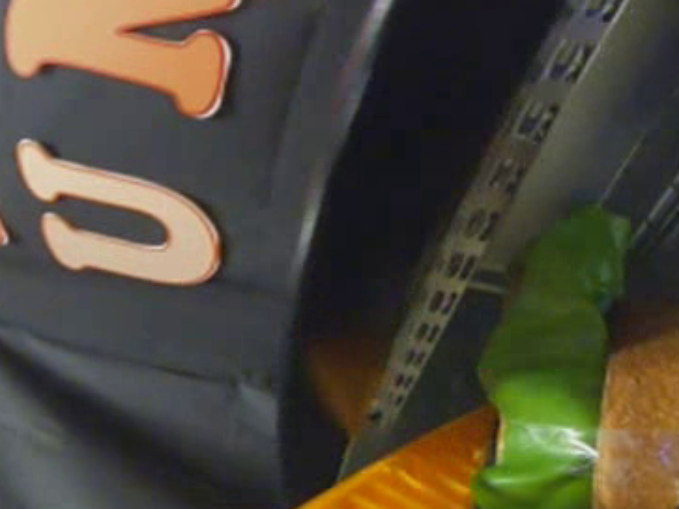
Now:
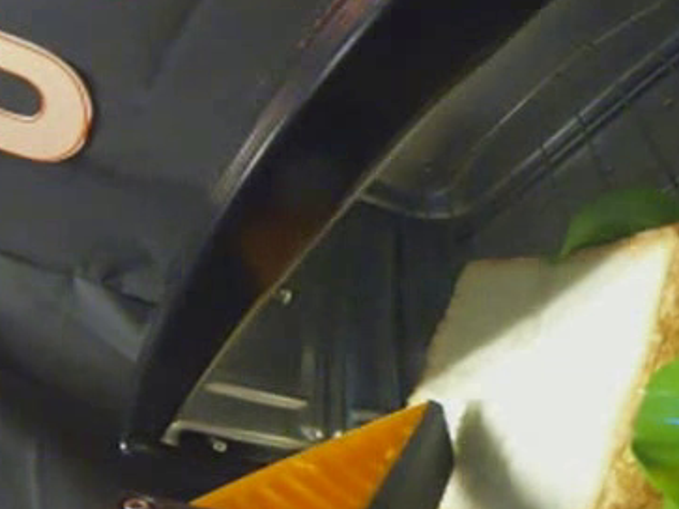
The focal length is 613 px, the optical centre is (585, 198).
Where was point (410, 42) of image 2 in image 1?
[391, 170]
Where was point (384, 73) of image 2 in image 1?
[380, 202]
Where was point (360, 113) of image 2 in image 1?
[374, 239]
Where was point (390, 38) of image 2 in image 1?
[372, 170]
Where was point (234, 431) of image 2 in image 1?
out of view
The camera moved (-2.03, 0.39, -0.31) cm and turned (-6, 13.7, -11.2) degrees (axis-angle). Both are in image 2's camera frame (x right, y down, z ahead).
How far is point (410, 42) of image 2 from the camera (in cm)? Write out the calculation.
Same point in image 1: (391, 170)
Lens distortion: too large to triangulate
Estimated depth ≈ 7.5 cm
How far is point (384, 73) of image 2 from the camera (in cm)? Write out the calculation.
Same point in image 1: (380, 202)
Lens distortion: too large to triangulate
Estimated depth ≈ 7.8 cm
